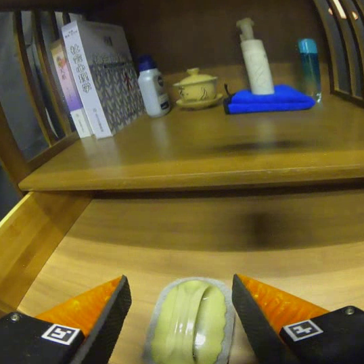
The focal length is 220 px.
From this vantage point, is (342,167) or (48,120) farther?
(48,120)

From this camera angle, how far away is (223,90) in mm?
422

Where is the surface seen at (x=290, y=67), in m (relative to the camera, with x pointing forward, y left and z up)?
(0.366, -0.227, 0.277)

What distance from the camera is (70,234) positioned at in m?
0.297

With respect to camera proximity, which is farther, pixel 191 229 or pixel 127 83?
pixel 127 83

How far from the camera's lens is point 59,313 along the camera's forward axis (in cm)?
8.3

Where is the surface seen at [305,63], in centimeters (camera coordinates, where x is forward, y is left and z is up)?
(29.3, -22.0, 24.2)

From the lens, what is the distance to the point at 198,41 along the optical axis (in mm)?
373

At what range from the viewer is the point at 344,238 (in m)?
0.191

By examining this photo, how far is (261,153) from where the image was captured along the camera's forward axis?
192 millimetres

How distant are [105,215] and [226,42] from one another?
1.453 ft

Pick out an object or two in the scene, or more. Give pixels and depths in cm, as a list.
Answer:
- pale-green oval scrubbing brush (190,328): 12.3 cm

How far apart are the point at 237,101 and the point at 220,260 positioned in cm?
25.5

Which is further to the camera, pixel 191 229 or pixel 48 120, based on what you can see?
pixel 48 120

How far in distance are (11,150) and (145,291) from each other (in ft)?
0.911

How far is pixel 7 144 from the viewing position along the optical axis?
0.778ft

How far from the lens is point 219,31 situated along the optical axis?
1.145 ft

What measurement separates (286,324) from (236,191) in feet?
0.794
